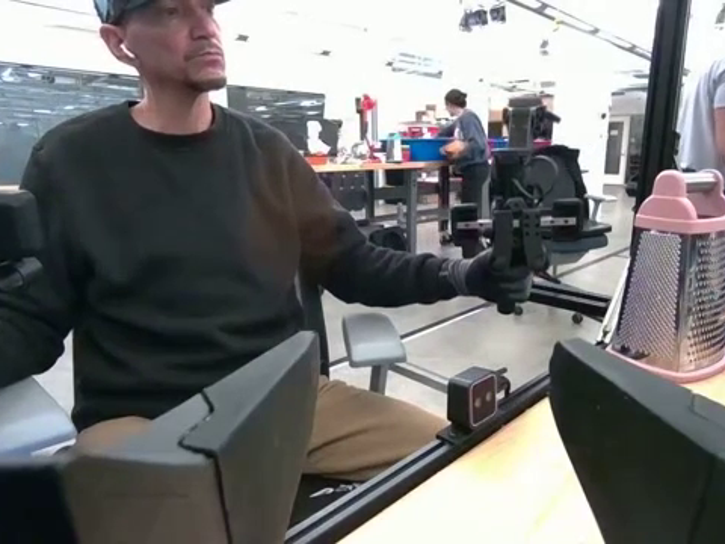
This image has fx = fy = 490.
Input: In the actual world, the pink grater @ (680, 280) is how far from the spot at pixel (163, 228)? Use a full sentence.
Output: The distance separating the pink grater @ (680, 280) and the spot at pixel (163, 228) is roughly 644 mm.
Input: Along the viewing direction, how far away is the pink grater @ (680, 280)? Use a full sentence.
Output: The camera sees the pink grater @ (680, 280) at a depth of 557 mm.
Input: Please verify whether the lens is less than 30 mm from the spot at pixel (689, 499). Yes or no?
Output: No.
